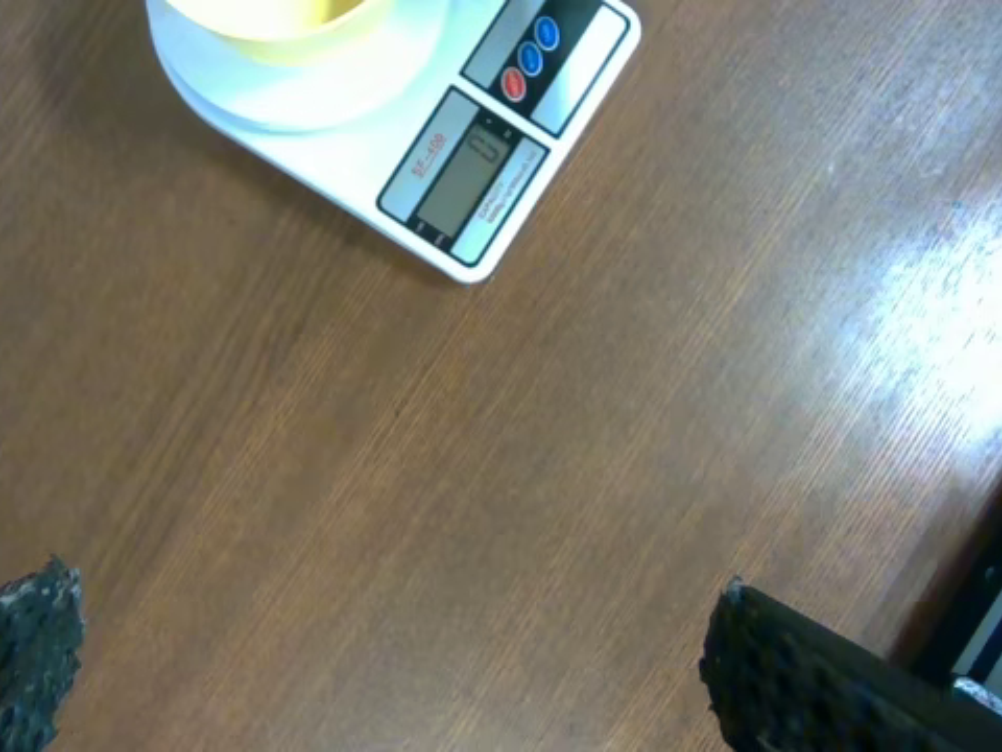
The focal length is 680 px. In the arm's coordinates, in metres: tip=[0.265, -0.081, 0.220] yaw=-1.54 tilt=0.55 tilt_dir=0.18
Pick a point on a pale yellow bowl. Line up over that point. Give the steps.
Pale yellow bowl: pixel (266, 34)
Going straight down, the gripper lands at: (446, 488)
Offset right in the image ≈ -0.075 m
Offset up in the image ≈ 0.192 m
Image right, in the arm's axes = (cos(yaw), sin(yaw)) = (cos(-1.54), sin(-1.54)) = (0.031, -1.000)
Image up, in the arm's axes = (-sin(yaw), cos(yaw)) = (1.000, 0.031)
Move = offset right * image right + offset up * image up = -0.075 * (0.031, -1.000) + 0.192 * (1.000, 0.031) = (0.190, 0.081) m
New position = tip + move = (0.265, -0.081) + (0.190, 0.081) = (0.455, 0.000) m
Distance to move = sqrt(0.190^2 + 0.081^2) = 0.207 m
Already lined up (within 0.02 m)? 0.207 >= 0.02, so no
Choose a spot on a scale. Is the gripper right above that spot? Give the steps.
Scale: pixel (428, 122)
Going straight down, the gripper lands at: (446, 488)
Offset right in the image ≈ -0.008 m
Offset up in the image ≈ 0.169 m
Image right, in the arm's axes = (cos(yaw), sin(yaw)) = (cos(-1.54), sin(-1.54)) = (0.031, -1.000)
Image up, in the arm's axes = (-sin(yaw), cos(yaw)) = (1.000, 0.031)
Move = offset right * image right + offset up * image up = -0.008 * (0.031, -1.000) + 0.169 * (1.000, 0.031) = (0.169, 0.013) m
New position = tip + move = (0.265, -0.081) + (0.169, 0.013) = (0.434, -0.068) m
Distance to move = sqrt(0.169^2 + 0.013^2) = 0.169 m
Lined up (within 0.02 m)? 0.169 >= 0.02, so no
